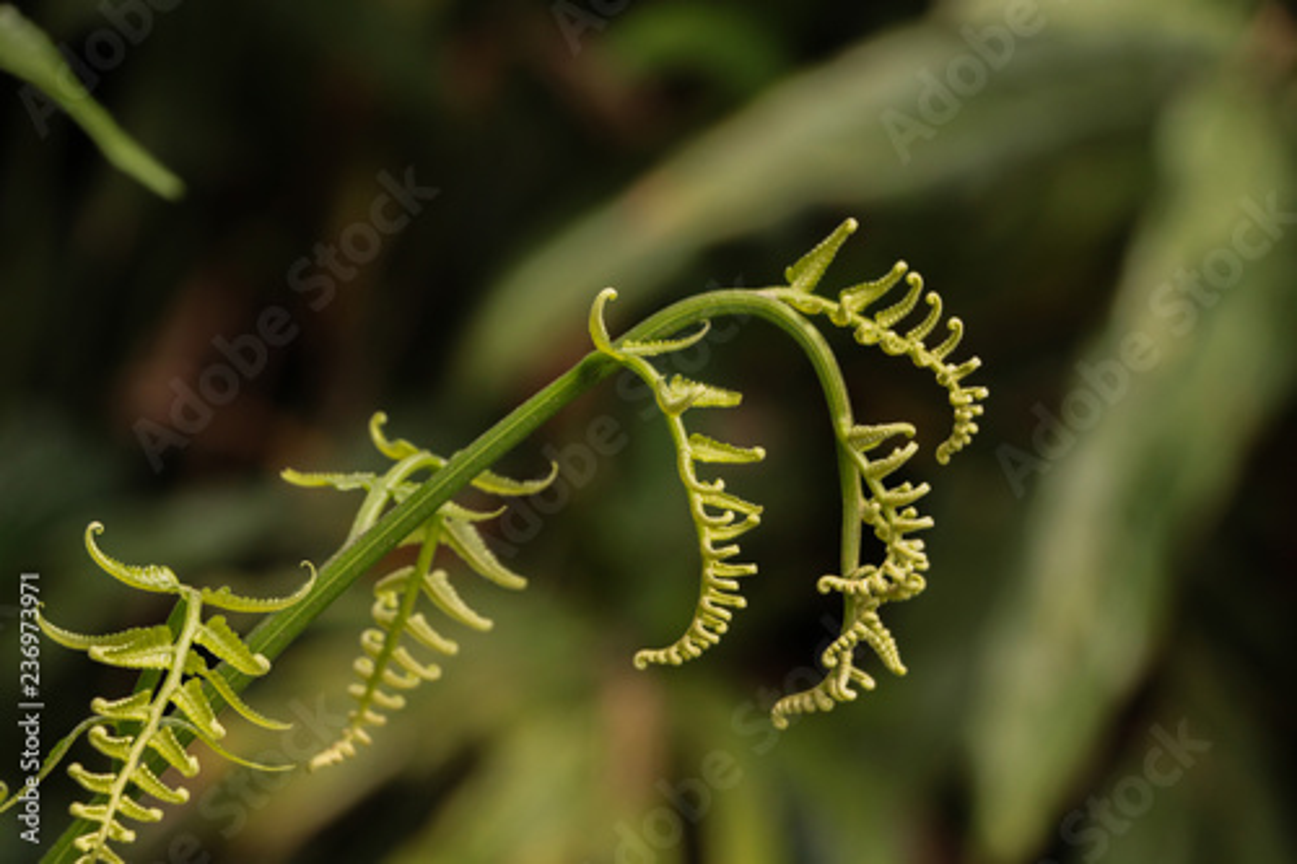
### Quick one: depth of the fern stalk, in cm? Use a full sentence.
The fern stalk appears at a camera distance of 29.2 centimeters.

